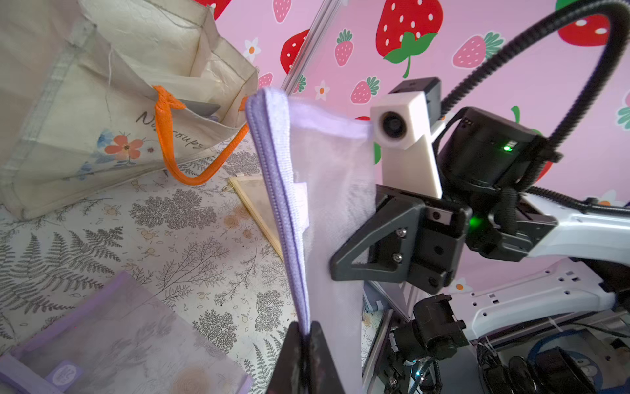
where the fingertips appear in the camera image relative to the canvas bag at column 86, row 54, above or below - Below.
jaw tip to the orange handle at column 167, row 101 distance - 258 millimeters.
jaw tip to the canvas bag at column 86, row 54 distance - 278 millimeters.
